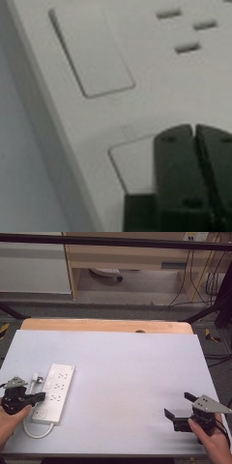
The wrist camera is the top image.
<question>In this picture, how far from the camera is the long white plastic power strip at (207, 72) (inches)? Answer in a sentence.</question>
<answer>In this image, the depth of the long white plastic power strip at (207, 72) is roughly 5.4 inches.</answer>
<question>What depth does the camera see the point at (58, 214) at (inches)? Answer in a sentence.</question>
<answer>From the viewpoint of this photo, the point at (58, 214) is 5.3 inches away.</answer>
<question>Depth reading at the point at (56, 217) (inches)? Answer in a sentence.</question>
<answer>The camera's distance to the point at (56, 217) comes out to 5.3 inches.</answer>
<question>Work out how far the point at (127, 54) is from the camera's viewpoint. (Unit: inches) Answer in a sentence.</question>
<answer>The distance between the lens and the point at (127, 54) is 5.3 inches.</answer>
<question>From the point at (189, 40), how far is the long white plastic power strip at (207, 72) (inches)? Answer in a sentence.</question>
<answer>Measured point to point, the point at (189, 40) and the long white plastic power strip at (207, 72) are 0.5 inches apart.</answer>
